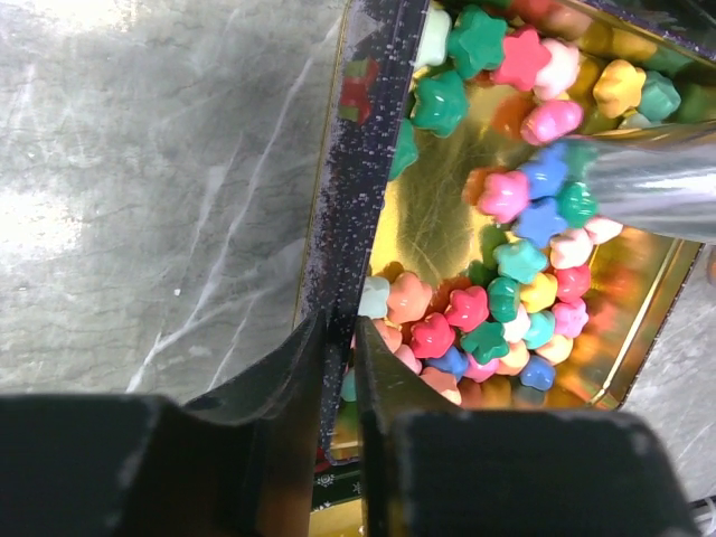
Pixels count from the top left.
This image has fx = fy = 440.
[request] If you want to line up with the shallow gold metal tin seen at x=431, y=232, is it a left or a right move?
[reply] Right
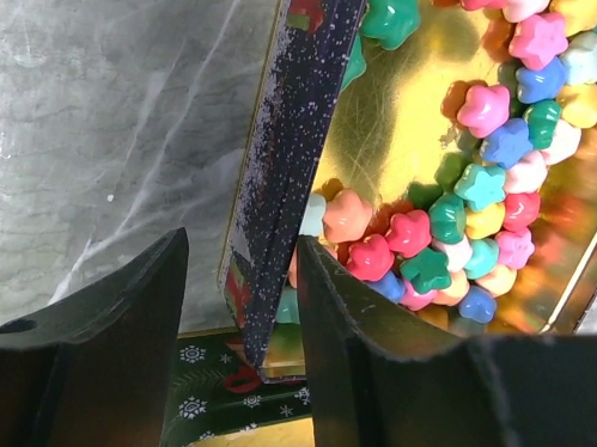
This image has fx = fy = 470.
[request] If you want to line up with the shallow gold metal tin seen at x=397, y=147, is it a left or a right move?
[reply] Right
